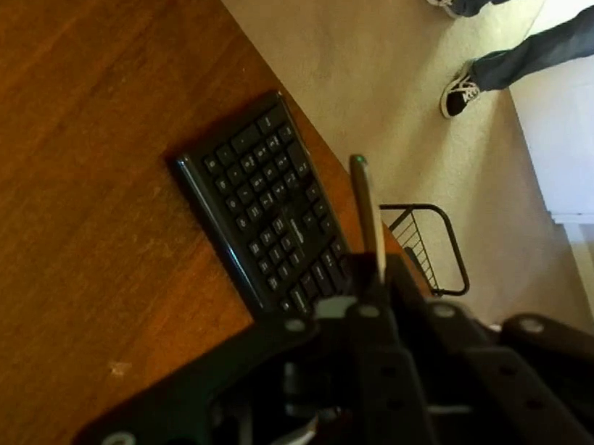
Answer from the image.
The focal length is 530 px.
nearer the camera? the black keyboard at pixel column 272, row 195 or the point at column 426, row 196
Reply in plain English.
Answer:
From the camera's viewpoint, the closer of the black keyboard at pixel column 272, row 195 and the point at column 426, row 196 is the black keyboard at pixel column 272, row 195.
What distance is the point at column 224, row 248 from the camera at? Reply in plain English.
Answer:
The distance between the lens and the point at column 224, row 248 is 0.45 m.
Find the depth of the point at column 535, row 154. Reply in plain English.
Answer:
From the lens, the point at column 535, row 154 is about 2.69 m away.
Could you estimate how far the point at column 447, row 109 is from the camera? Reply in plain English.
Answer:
The image puts the point at column 447, row 109 at a depth of 2.13 m.
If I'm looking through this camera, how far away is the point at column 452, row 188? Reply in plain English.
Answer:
The point at column 452, row 188 has a depth from the camera of 2.20 m.
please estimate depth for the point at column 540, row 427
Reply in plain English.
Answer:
The z-distance from the camera to the point at column 540, row 427 is 0.08 m.
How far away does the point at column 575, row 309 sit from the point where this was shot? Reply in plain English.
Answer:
The z-distance from the camera to the point at column 575, row 309 is 3.17 m.
